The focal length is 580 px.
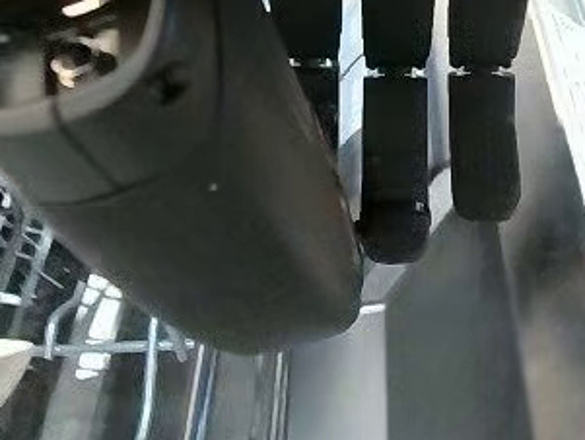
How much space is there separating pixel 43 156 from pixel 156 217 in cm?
1.2

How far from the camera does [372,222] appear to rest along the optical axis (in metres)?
0.13

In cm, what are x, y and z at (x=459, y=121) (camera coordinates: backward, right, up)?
(-13.1, 3.8, 2.2)

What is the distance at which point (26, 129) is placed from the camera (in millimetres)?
51

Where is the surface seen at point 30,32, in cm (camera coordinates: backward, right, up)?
(-5.3, -2.3, 1.6)

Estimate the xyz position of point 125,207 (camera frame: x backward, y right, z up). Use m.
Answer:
(-0.059, -0.016, 0.001)

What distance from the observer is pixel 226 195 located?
0.06m

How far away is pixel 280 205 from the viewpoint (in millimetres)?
68

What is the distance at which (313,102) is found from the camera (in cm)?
12.9

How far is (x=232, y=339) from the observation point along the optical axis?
88 mm

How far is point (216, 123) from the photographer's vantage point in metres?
0.06

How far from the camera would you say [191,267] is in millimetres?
70

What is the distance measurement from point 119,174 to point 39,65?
1.1cm

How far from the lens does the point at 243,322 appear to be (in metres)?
0.08

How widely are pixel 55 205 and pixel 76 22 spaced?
0.69 inches

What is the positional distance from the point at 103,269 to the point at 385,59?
0.09 m

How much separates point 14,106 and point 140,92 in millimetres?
12
